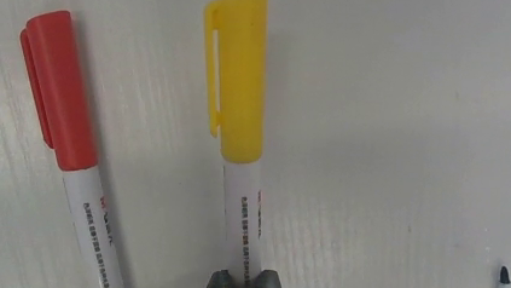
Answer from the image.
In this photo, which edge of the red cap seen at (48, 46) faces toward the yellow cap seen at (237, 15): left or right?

right

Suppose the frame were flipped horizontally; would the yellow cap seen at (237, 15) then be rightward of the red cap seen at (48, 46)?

no

